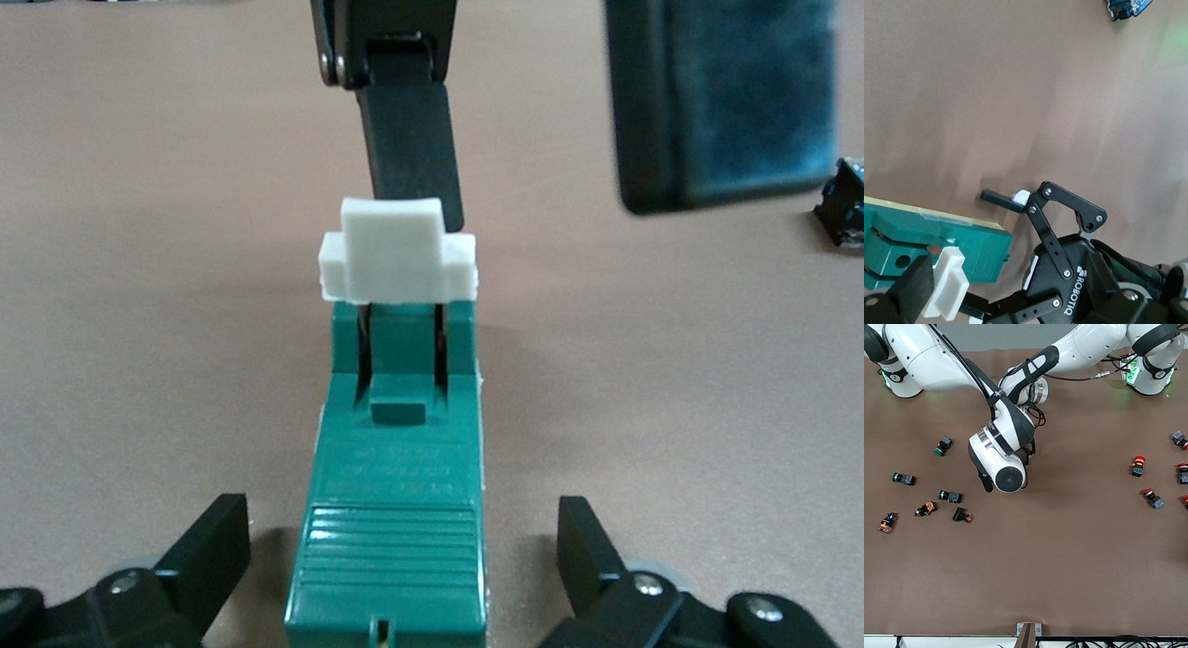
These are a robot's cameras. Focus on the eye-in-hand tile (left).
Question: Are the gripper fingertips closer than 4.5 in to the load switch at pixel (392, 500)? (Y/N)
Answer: Y

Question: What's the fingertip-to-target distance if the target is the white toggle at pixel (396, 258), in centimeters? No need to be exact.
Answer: 9 cm

